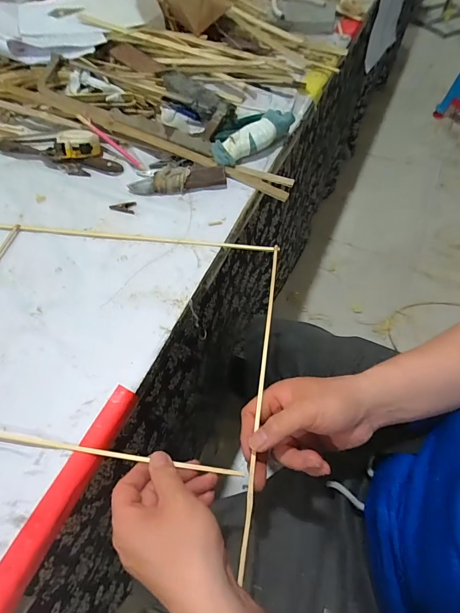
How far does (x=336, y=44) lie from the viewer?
82.6cm

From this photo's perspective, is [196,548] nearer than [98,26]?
Yes

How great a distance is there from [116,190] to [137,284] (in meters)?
0.191

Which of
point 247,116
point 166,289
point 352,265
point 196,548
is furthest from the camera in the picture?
point 352,265

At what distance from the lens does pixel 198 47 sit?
73.2 centimetres

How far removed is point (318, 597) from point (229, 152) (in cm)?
58.8

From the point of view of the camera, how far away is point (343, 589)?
377 millimetres

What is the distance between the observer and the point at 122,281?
1.536 ft

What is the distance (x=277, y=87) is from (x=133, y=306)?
53.9 cm

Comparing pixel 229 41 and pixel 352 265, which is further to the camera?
pixel 352 265

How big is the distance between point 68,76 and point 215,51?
0.291 metres

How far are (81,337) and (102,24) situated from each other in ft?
2.377

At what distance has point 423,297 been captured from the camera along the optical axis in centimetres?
137.4

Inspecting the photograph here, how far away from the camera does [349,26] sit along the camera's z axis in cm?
93.1

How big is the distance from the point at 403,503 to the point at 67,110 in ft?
2.483

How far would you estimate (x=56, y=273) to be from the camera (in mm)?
480

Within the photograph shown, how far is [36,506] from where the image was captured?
0.333 meters

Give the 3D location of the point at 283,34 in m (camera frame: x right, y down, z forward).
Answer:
(0.119, -0.610, 0.793)

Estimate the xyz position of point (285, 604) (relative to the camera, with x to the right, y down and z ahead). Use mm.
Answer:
(60, 327, 401)

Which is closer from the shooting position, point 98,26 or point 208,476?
point 208,476

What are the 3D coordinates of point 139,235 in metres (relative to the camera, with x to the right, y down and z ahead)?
(-0.129, -0.101, 0.506)

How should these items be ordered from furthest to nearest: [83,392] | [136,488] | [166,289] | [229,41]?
1. [229,41]
2. [166,289]
3. [83,392]
4. [136,488]

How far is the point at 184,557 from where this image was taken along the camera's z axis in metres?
0.266
